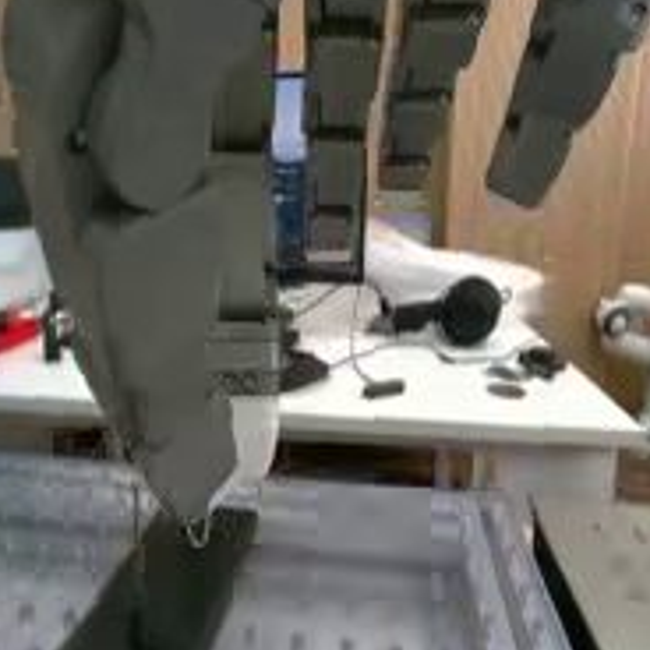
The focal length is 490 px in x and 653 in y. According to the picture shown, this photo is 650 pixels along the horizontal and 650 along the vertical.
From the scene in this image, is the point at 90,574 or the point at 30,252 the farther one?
the point at 30,252

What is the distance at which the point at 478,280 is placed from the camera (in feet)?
3.018

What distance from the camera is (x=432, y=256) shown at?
1036mm

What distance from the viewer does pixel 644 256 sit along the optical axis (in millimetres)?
2373

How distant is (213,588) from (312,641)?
0.191 ft

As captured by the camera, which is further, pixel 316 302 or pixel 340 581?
pixel 316 302

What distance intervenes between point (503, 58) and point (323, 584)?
2.369 m

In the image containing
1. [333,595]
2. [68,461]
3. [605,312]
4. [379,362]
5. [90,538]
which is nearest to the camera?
[333,595]

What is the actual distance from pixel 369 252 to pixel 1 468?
76.3 centimetres

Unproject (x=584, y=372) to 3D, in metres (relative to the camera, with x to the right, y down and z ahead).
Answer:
(1.299, 0.180, 2.418)

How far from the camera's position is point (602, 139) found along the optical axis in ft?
7.533

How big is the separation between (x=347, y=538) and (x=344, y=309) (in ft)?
2.839

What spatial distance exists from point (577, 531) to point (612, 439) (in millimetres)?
354

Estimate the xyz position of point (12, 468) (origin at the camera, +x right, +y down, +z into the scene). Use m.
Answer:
(-0.251, 0.086, 0.385)

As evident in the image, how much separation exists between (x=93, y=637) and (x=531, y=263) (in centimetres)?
242.0

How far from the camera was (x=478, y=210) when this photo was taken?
2.321 meters

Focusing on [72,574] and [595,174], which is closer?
[72,574]

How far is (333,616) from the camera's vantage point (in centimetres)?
25.8

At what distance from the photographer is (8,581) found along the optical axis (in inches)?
10.93

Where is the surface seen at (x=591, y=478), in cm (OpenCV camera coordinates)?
(35.4, 15.4, 64.2)

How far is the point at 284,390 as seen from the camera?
0.718 metres

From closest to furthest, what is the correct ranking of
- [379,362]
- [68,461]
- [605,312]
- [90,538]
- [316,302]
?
[90,538]
[68,461]
[379,362]
[316,302]
[605,312]

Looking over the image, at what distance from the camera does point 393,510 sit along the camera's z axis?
0.344 m
